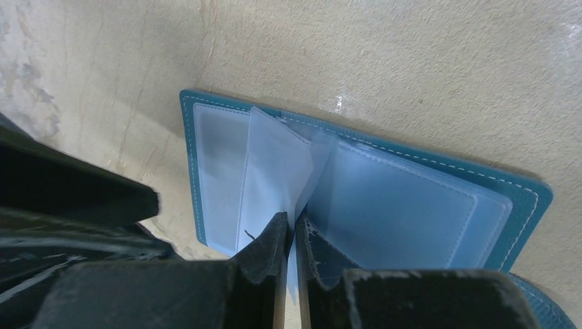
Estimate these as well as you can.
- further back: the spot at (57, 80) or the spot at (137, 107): the spot at (57, 80)
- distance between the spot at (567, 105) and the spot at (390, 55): 2.1 in
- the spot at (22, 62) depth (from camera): 9.0 in
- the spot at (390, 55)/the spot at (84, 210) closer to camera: the spot at (390, 55)
